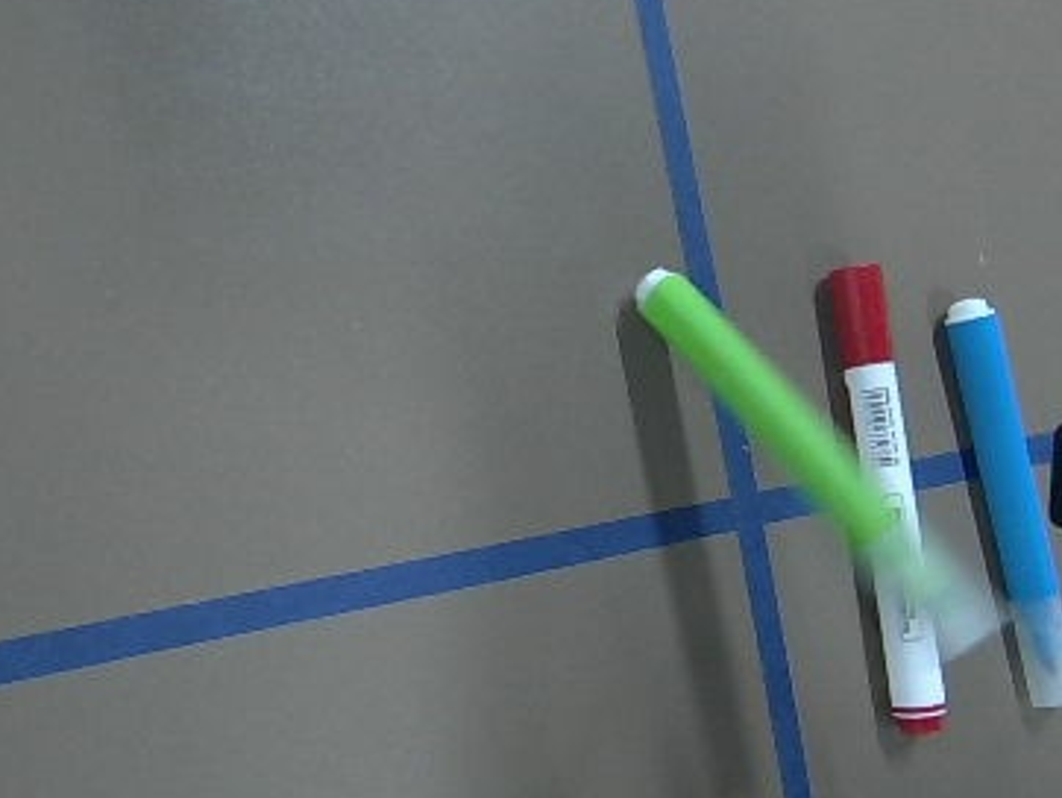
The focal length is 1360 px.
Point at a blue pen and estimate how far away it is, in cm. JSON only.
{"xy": [987, 382], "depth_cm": 43.1}
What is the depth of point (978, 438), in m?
0.43
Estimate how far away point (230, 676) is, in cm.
34.0
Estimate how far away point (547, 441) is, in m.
0.38
